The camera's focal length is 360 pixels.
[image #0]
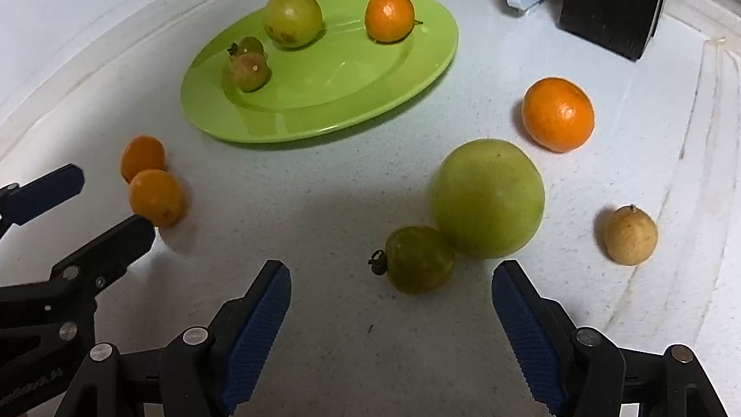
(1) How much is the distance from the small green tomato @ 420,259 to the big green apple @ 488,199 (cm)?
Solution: ~3.4 cm
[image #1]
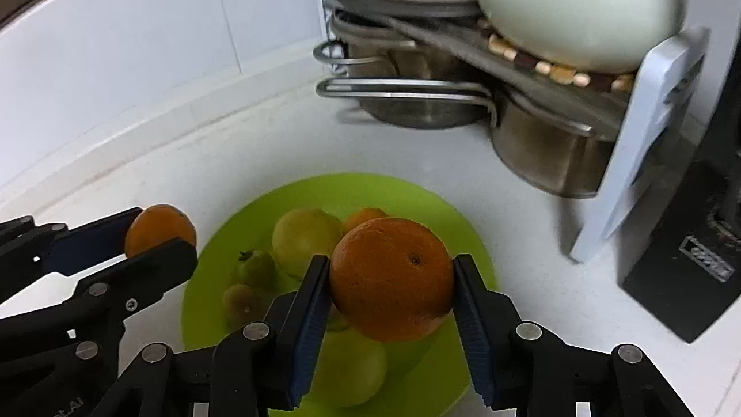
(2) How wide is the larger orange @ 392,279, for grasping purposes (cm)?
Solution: ~3.8 cm
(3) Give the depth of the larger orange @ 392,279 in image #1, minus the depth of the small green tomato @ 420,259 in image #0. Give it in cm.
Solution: -3.1 cm
